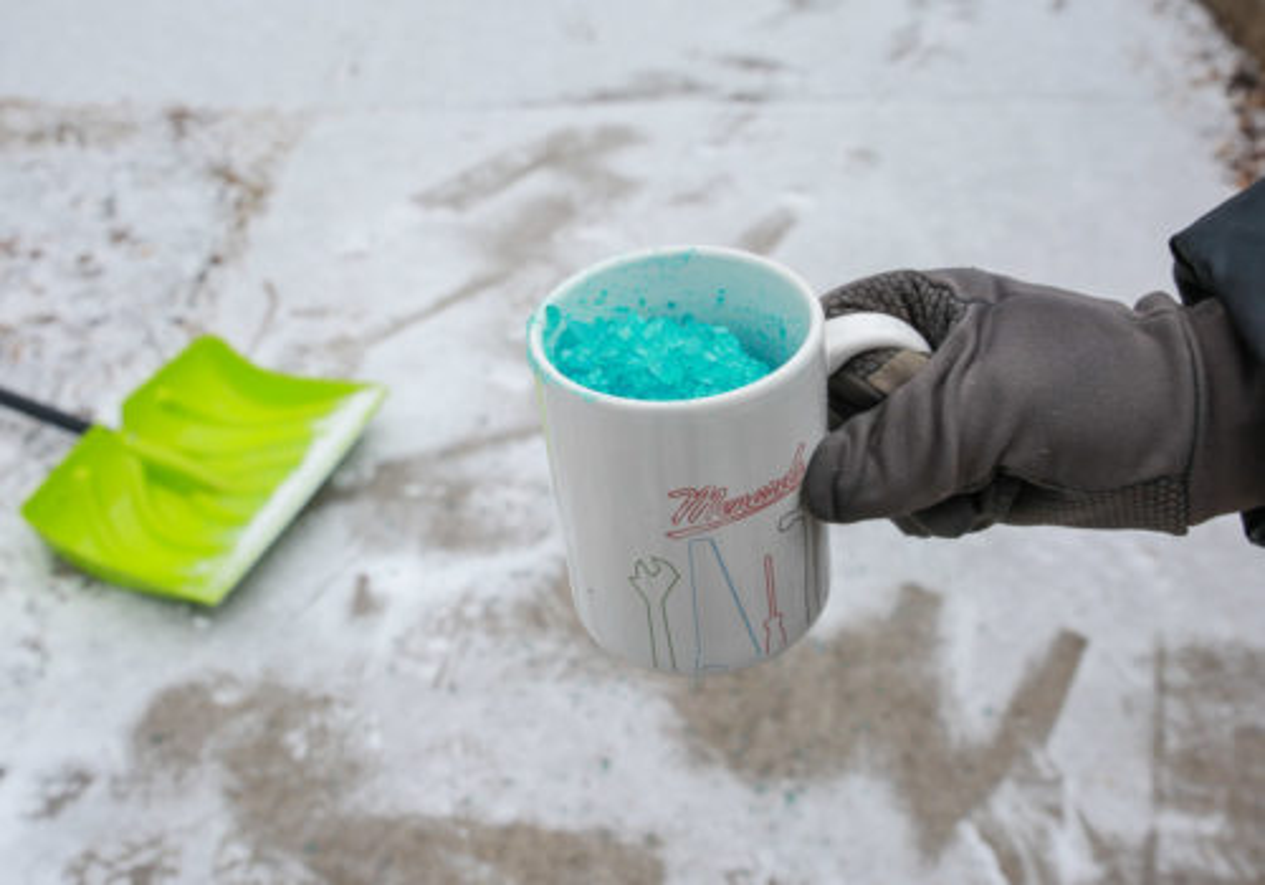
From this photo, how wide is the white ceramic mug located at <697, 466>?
about 71 millimeters
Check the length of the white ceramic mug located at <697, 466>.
about 118 millimeters
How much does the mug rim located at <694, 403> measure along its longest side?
about 78 millimeters
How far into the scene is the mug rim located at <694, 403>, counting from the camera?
about 448 millimeters
